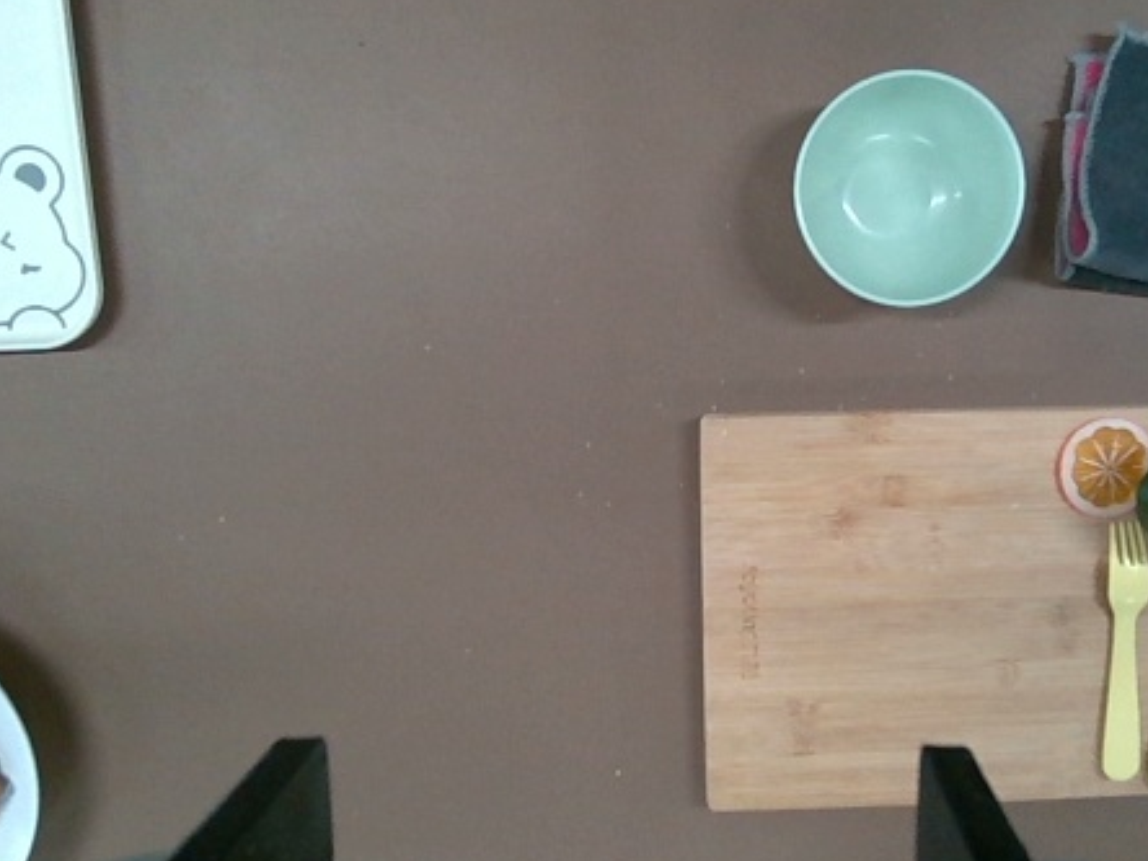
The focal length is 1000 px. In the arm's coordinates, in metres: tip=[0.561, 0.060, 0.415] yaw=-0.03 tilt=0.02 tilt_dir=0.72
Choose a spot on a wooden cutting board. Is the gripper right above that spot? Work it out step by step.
Wooden cutting board: pixel (908, 580)
Where the gripper would land: (661, 437)
Offset right in the image ≈ 0.143 m
Offset up in the image ≈ -0.084 m
Image right, in the arm's axes = (cos(yaw), sin(yaw)) = (cos(-0.03), sin(-0.03)) = (1.000, -0.030)
Image up, in the arm's axes = (-sin(yaw), cos(yaw)) = (0.030, 1.000)
Move = offset right · image right + offset up · image up = 0.143 · (1.000, -0.030) + (-0.084) · (0.030, 1.000) = (0.140, -0.088) m
Goal = tip + move = (0.561, 0.060) + (0.140, -0.088) = (0.701, -0.028) m
Distance to move = √(0.140² + (-0.088)²) = 0.165 m
Lined up (within 0.02 m)? 0.165 ≥ 0.02, so no
